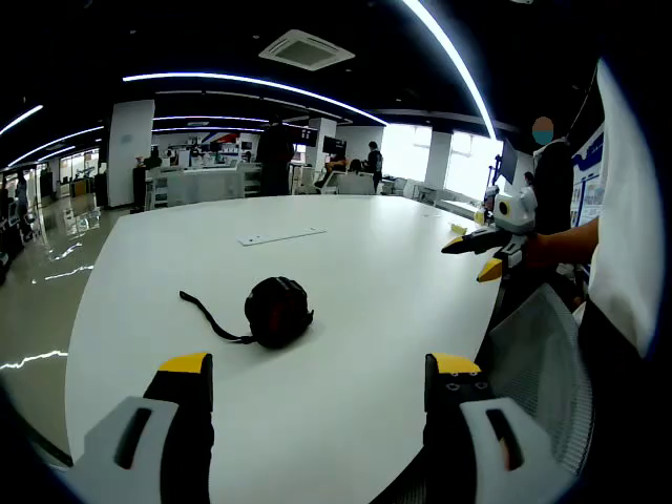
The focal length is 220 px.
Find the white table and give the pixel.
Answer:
(369, 314)

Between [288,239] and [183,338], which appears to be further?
[288,239]

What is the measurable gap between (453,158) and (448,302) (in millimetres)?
6008

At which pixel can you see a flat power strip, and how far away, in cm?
(277, 237), 65.1 cm

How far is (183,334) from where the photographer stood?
0.264 m

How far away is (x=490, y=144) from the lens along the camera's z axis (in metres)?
3.901

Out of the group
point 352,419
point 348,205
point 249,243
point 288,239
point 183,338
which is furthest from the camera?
point 348,205

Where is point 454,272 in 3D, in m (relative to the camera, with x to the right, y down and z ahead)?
(0.382, 0.047, 0.592)

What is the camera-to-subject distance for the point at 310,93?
403.1cm

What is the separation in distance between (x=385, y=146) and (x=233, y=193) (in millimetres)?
6427

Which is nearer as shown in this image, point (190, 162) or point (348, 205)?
point (348, 205)

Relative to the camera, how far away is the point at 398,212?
130.9 cm

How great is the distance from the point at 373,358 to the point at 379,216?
90.7cm

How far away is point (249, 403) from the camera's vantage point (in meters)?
0.198

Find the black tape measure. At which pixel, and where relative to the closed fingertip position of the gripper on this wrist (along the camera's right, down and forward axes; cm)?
[278, 311], offset (-6.5, 1.0, 15.5)

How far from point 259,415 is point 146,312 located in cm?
26.5

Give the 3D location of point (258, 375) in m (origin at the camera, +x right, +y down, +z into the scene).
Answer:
(-0.085, 0.147, 0.238)

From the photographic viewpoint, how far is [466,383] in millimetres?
71

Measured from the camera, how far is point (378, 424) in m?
0.191

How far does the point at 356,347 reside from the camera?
1.001 ft
